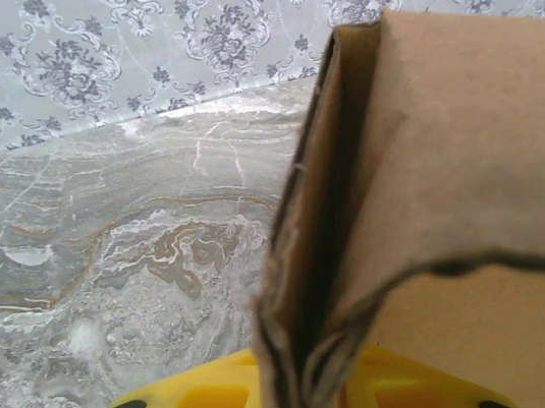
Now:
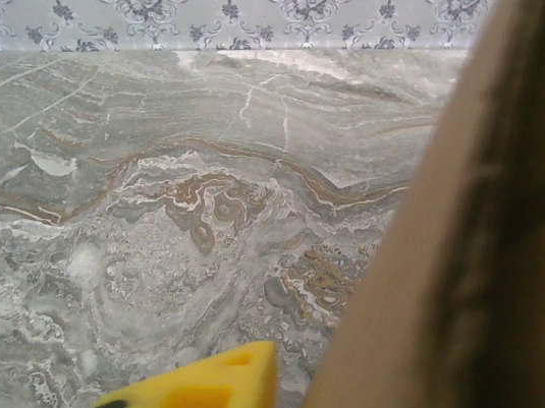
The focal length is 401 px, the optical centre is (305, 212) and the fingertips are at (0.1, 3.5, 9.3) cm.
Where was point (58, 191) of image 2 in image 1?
[41, 279]
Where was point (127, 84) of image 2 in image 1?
[82, 165]
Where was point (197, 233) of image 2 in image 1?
[183, 281]
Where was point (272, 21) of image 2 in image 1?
[201, 76]
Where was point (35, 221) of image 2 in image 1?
[25, 312]
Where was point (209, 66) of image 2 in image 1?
[154, 130]
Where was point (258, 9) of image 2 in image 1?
[186, 69]
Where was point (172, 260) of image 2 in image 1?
[166, 312]
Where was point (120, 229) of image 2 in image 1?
[110, 297]
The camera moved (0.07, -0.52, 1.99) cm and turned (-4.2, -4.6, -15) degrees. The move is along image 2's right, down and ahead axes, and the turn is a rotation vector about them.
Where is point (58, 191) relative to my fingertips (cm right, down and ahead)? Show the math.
Same point in image 1: (41, 279)
Lens distortion: small
With the camera's turn undone = (41, 279) rotated by (4.2, 4.6, 15) degrees = (81, 184)
Disparity in x = 81 - 58 = 23 px
Pixels from centre = 81 - 305 = -224 px
Depth = (focal length · move right - pixels from centre · move ahead) / disparity = (401 · 0.07 - (-224) · 1.99) / 23 = (28.07 - (-445.76)) / 23 = 473.83 / 23 = 20.6 cm
Right of the camera = (x - centre x) · depth / focal length = (58 - 305) · 20.6 / 401 = -12.7 cm
Down from the camera = (y - centre y) · depth / focal length = (191 - 212) · 20.6 / 401 = -1.1 cm
From the fingertips = (right, down, depth) - fingertips = (-12.7, -1.1, 20.6) - (0.1, 3.5, 9.3) = (-12.8, -4.6, 11.3) cm
Between the fingers? no
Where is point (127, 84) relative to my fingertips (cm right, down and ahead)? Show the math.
Same point in image 1: (82, 165)
Lens distortion: small, but there's too little parallax to triangulate reliably
Estimated depth ≈ 26.0 cm
Right of the camera = (x - centre x) · depth / focal length = (127 - 305) · 26.0 / 401 = -11.5 cm
Down from the camera = (y - centre y) · depth / focal length = (84 - 212) · 26.0 / 401 = -8.3 cm
From the fingertips = (right, down, depth) - fingertips = (-11.5, -8.3, 26.0) - (0.1, 3.5, 9.3) = (-11.6, -11.8, 16.7) cm
Between the fingers? no
